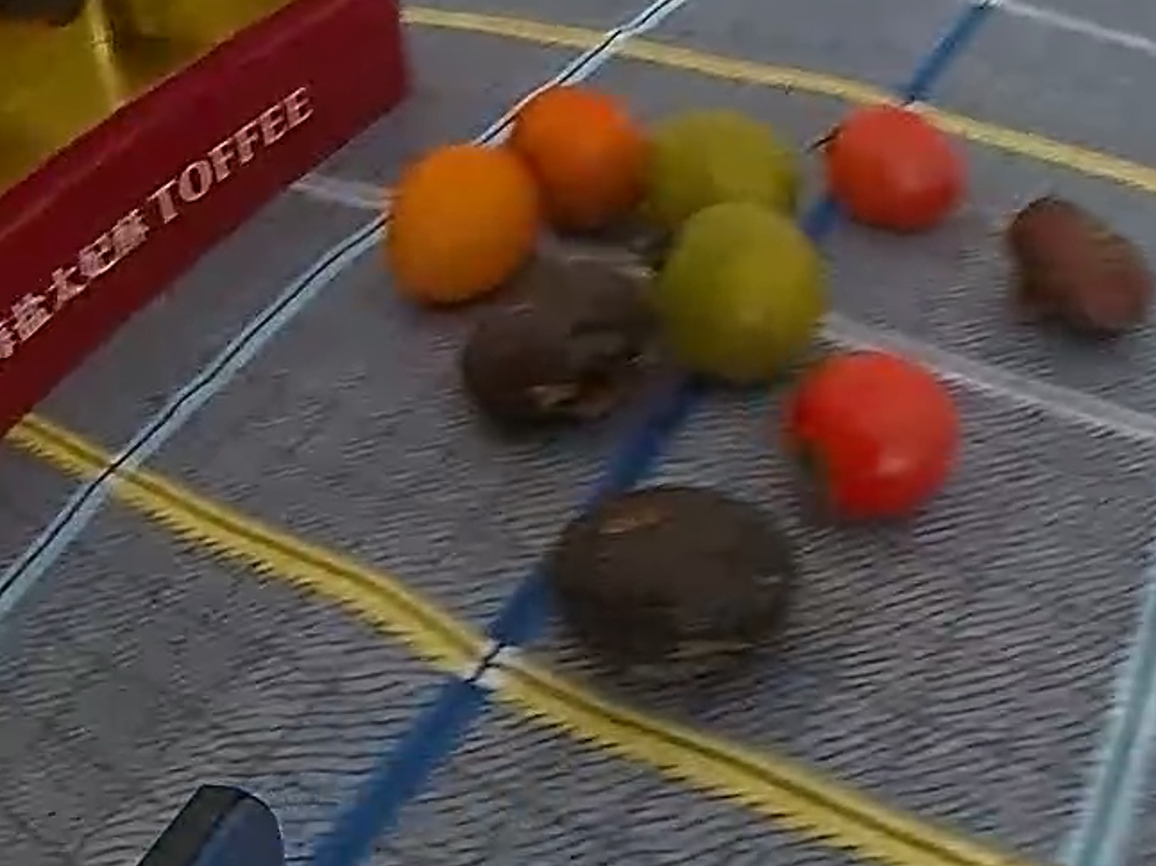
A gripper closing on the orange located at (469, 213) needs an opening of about 3.5 cm.
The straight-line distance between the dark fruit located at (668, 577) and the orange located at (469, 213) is 10.9 cm.
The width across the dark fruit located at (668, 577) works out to 3.9 cm.
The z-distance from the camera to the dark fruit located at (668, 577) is 16.9 cm.
